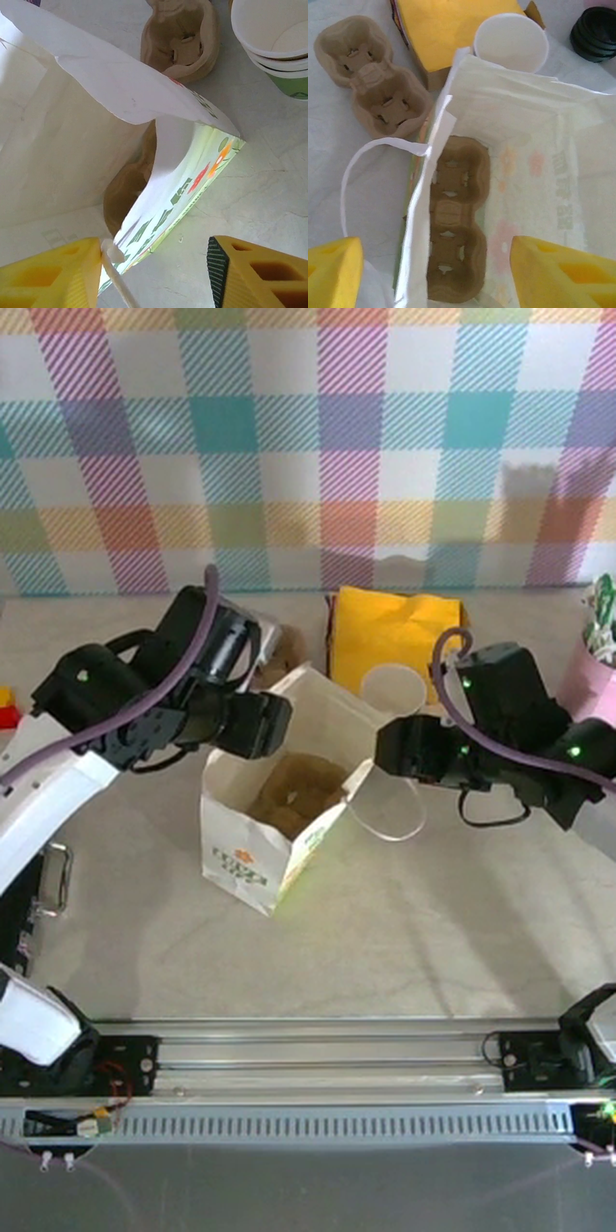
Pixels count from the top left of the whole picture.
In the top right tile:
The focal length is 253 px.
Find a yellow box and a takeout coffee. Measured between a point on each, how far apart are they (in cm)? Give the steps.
Yellow box: at (451, 26), depth ≈ 42.1 cm
Takeout coffee: at (511, 41), depth ≈ 29.6 cm
Gap in the image plane ≈ 10.4 cm
Depth gap = 42.1 - 29.6 = 12.5 cm
Total distance = √(gap in the image plane² + depth gap²) = √(10.4² + 12.5²) = 16.3 cm
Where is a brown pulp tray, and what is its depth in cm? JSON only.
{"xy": [458, 211], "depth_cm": 35.0}
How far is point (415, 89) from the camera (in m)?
0.372
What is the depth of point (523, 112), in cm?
24.3
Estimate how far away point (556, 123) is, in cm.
24.6
